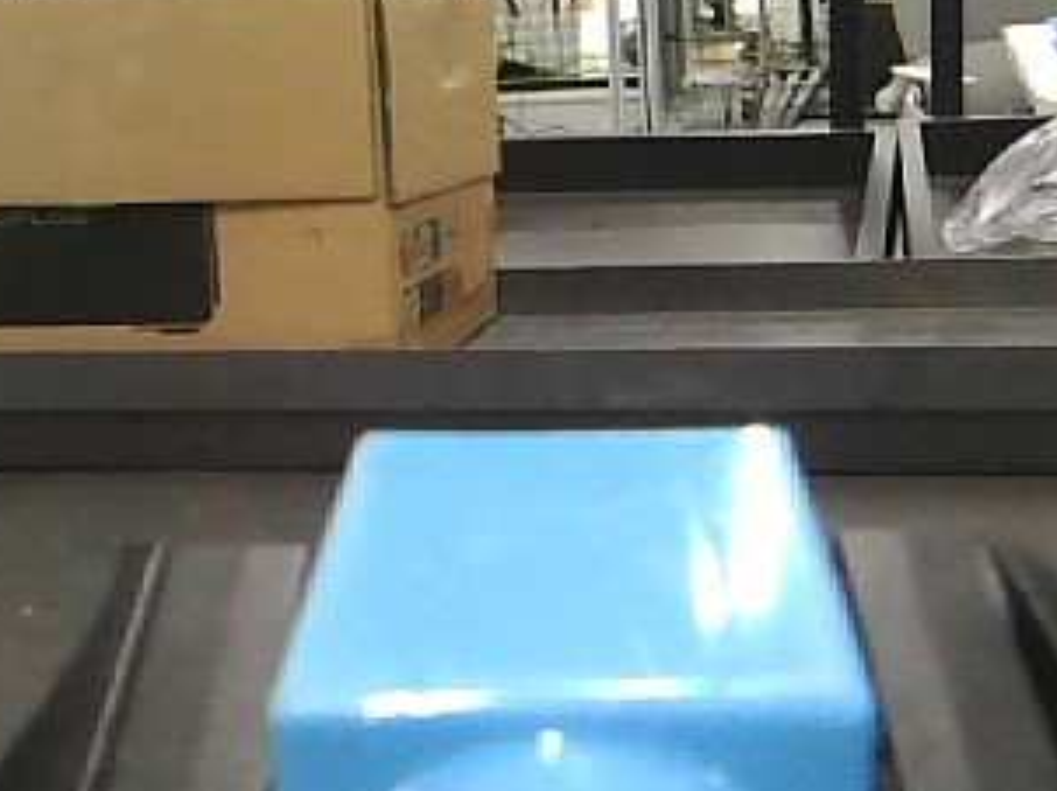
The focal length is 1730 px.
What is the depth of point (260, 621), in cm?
10.0
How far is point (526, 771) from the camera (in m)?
0.083
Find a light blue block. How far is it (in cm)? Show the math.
Position in the image: (575, 701)
Opposite edges: (278, 761), (873, 761)
Size in the image = 873 - 278 = 595 px
Physical size: about 2.9 cm
Distance from the camera = focal length * physical size / size in the image = 1730 * 2.9 / 595 = 8.4 cm
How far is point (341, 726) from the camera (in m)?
0.085
